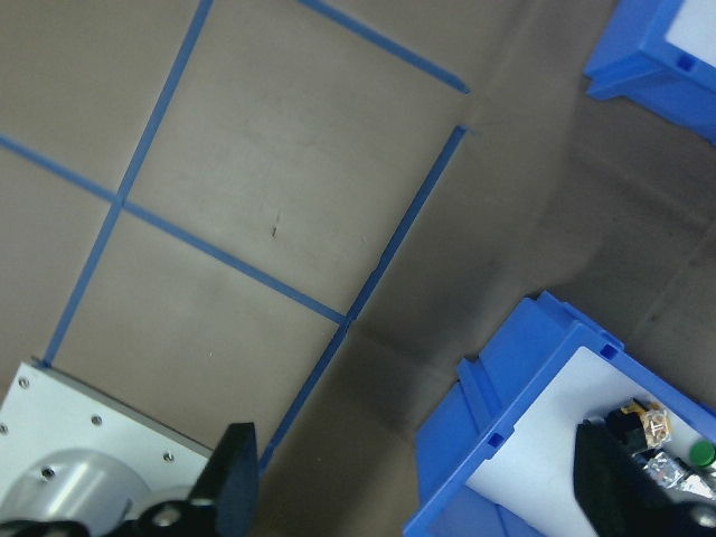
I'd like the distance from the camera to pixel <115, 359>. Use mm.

512 mm

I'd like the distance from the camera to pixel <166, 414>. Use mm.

521 mm

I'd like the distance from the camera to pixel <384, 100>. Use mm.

450 mm

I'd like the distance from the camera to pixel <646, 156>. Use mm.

450 mm

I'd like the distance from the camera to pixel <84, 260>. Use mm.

492 mm

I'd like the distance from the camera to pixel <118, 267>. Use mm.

492 mm

